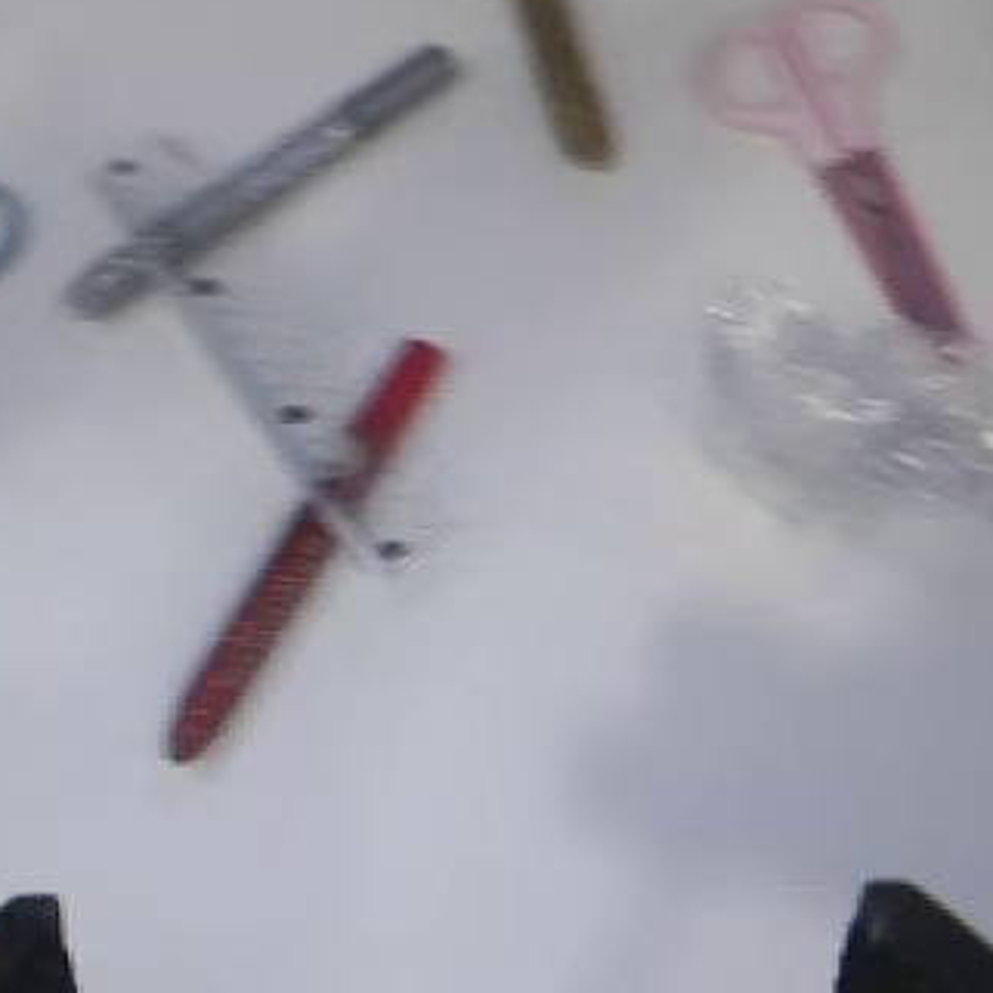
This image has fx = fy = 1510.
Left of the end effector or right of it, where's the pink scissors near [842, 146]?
Right

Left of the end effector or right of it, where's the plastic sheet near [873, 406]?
Right

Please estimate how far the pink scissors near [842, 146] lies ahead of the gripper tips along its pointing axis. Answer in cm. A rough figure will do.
About 34 cm

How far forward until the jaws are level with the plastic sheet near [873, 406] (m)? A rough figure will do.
About 0.28 m

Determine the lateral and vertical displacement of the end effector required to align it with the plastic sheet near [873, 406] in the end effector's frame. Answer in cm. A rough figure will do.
Right: 12 cm, down: 4 cm

